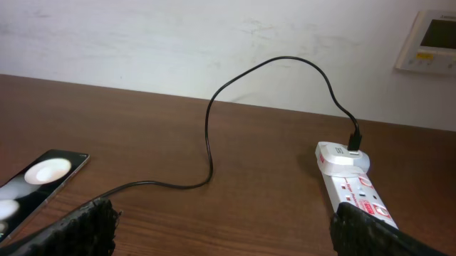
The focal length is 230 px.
Input: State the lateral offset of the phone with respect to the gripper tips. Reply in plain English.
Output: That's 263 mm to the left.
Input: Along the approach vector, what's the offset from the TCP to the phone? Reply in plain English.
Output: 165 mm ahead.
